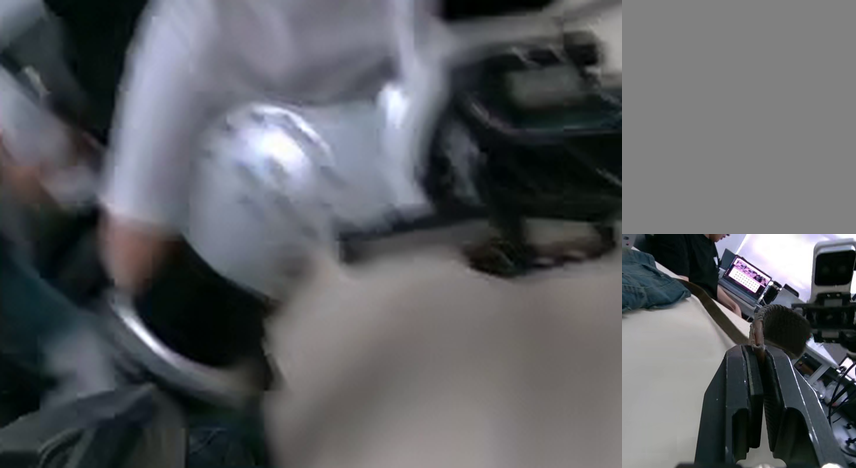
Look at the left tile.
### Find the difference in distance from the camera, point (307,125) versus point (407,35). Give it in mm. A rough figure will do. Return JSON.
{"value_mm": 79}

### Is point (239,207) further away from the camera than point (543,41)? Return JSON.
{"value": true}

### For this image, is point (466,256) less than 100 mm away from the camera? Return JSON.
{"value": false}

### What's the spatial distance between point (543,41) and point (426,12) in mm? A rough figure will do. Return JSON.
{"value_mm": 33}

### What's the z-distance of point (449,90) from the camera in mm? A rough figure will do. Return JSON.
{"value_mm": 259}

### Calculate the distance from point (407,35) to point (466,256). Give it in mm. A rough figure will do. Return JSON.
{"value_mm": 66}

### How far do you reckon point (239,207) is from point (449,90) in mm? A rough figure will do. Return JSON.
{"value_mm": 126}

